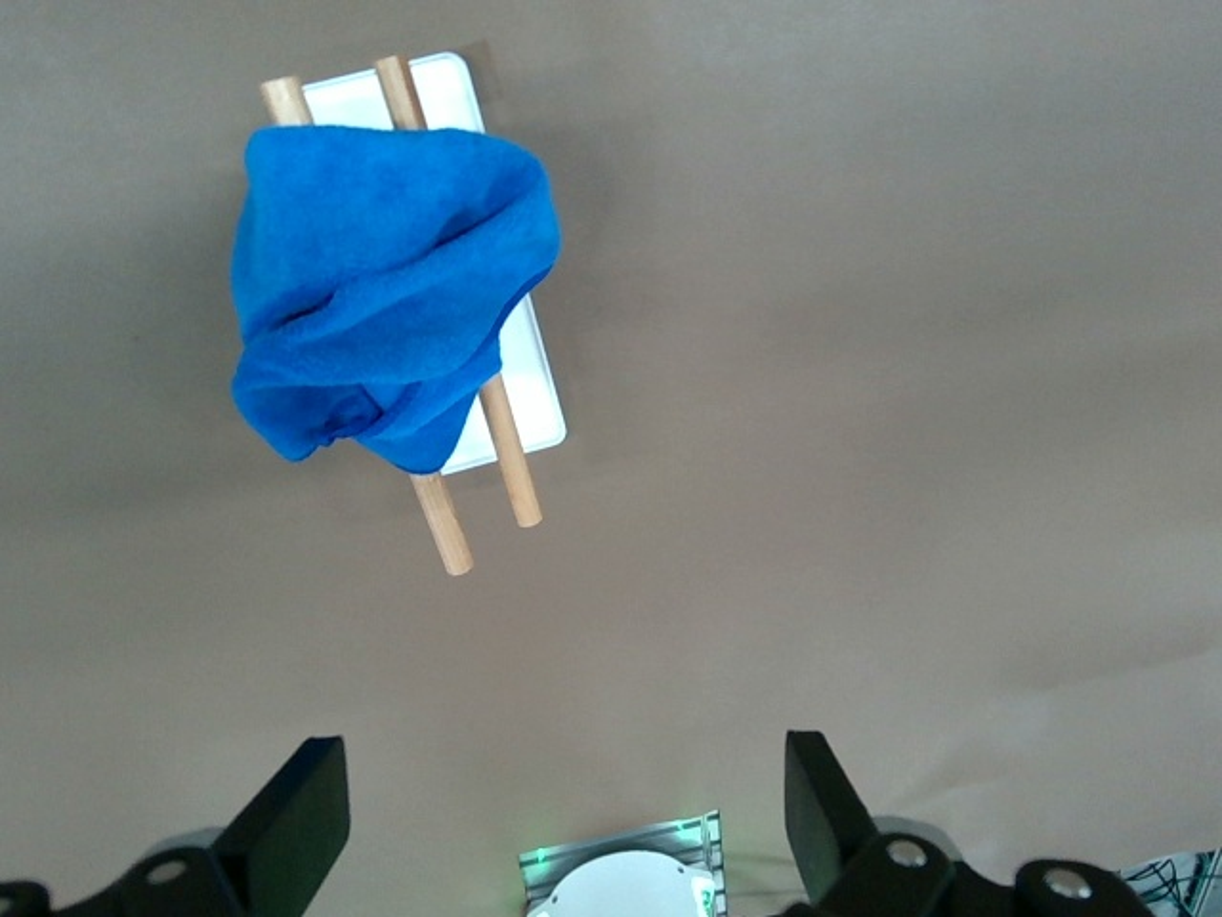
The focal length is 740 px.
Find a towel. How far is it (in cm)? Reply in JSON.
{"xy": [388, 247], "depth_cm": 28.3}
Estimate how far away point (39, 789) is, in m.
0.562
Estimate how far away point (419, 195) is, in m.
0.293
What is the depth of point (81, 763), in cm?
55.8
